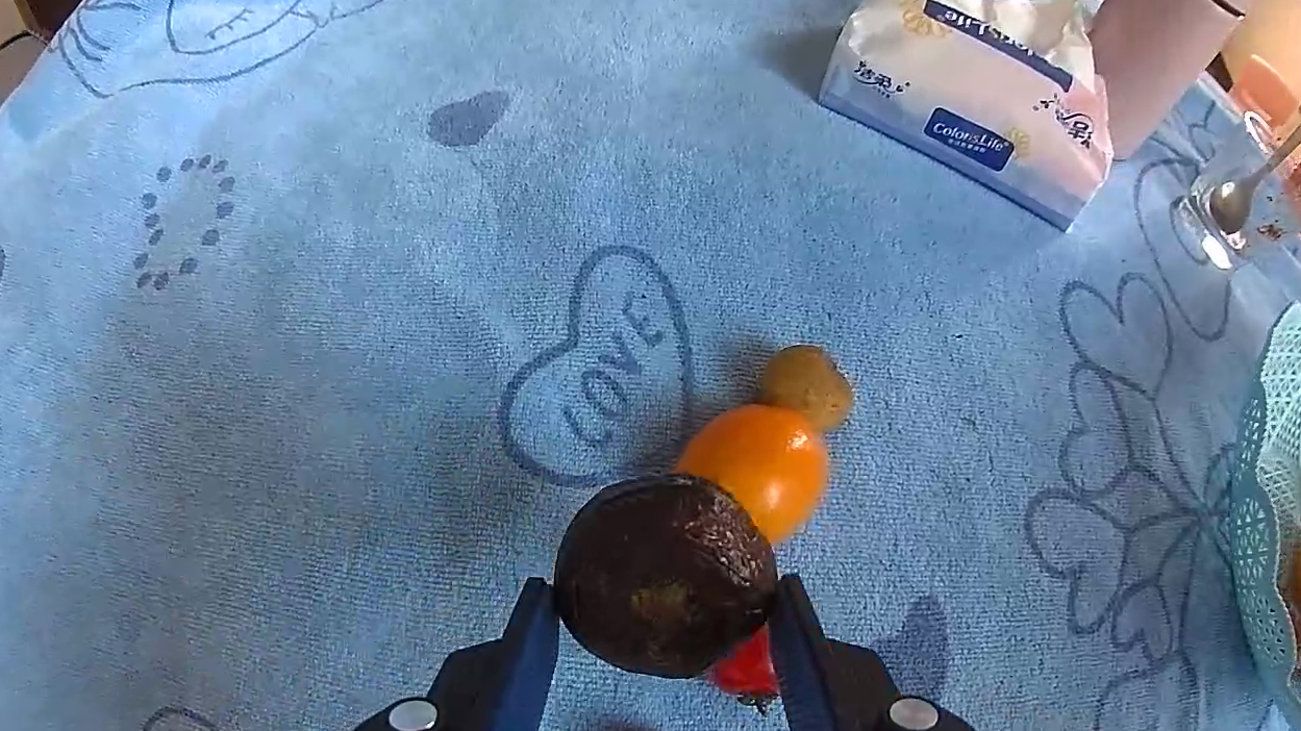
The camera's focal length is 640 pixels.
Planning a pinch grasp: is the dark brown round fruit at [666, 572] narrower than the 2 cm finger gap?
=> no
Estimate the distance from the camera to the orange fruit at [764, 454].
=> about 16.0 cm
